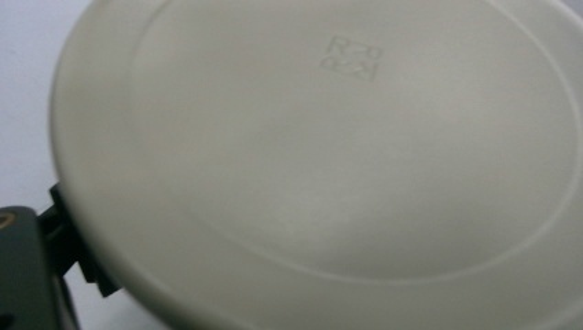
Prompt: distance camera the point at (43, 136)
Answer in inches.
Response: approximately 6.3 in

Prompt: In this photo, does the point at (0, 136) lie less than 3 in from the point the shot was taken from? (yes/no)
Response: no

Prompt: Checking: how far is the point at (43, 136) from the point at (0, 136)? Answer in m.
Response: approximately 0.020 m

